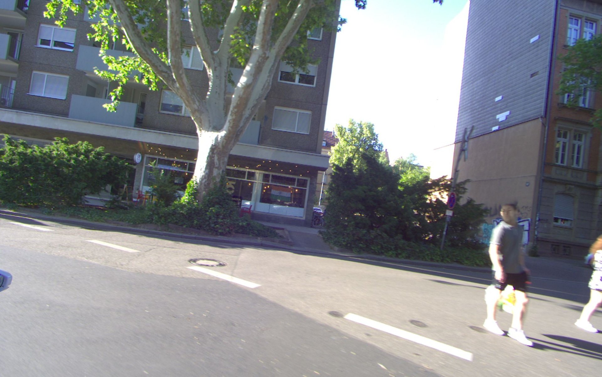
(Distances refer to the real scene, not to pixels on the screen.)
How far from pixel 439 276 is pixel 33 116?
20977 millimetres

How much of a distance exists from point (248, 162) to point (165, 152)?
4889 mm

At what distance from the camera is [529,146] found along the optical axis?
1969cm

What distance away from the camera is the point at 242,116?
10.0 meters

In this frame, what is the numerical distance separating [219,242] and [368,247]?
4.96 metres

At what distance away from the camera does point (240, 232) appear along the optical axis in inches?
394

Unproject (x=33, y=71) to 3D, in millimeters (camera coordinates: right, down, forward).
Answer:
(-15890, -7150, 18303)

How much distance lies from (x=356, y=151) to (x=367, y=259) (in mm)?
55147

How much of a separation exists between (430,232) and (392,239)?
174 centimetres

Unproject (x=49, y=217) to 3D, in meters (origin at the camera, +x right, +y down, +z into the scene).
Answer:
(-7.81, 0.62, 9.55)

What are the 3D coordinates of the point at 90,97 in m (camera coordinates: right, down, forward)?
(-13.11, -5.91, 19.16)

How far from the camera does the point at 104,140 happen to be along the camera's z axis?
18136 millimetres

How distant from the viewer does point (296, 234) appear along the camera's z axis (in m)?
13.2

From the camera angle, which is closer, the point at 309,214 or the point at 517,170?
the point at 309,214

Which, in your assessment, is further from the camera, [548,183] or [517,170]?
[517,170]

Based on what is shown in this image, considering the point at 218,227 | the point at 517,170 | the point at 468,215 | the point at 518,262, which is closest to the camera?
the point at 518,262

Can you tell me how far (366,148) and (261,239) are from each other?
53.3 m

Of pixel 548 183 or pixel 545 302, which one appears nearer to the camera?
pixel 545 302

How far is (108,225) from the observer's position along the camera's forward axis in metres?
9.61

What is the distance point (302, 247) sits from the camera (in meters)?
10.5

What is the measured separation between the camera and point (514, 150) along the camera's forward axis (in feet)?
68.3

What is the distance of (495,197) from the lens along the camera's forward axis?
2194 centimetres

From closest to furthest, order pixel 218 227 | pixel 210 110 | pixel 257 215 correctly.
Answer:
pixel 218 227, pixel 210 110, pixel 257 215
